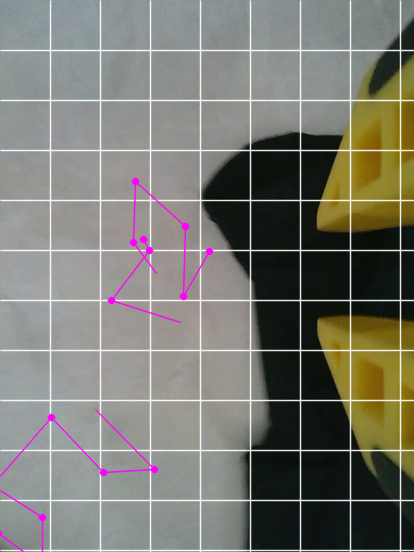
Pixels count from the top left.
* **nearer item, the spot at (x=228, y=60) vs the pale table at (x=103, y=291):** the spot at (x=228, y=60)
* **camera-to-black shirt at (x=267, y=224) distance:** 185 millimeters
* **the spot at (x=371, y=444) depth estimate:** 64 millimeters
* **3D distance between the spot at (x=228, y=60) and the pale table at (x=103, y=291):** 159 millimeters
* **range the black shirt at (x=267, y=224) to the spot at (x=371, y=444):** 136 millimeters
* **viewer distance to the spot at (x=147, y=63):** 197 millimeters
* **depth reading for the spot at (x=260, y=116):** 191 millimeters
